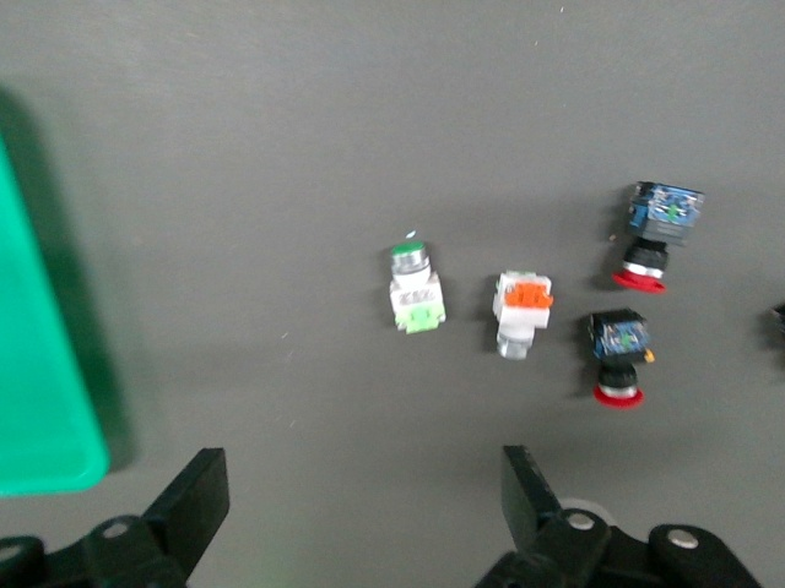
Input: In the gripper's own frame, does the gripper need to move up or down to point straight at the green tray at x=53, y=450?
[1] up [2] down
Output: [2]
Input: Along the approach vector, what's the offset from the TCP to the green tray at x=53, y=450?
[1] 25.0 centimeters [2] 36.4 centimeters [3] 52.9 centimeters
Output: [1]
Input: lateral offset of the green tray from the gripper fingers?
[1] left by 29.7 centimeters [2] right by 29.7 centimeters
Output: [1]
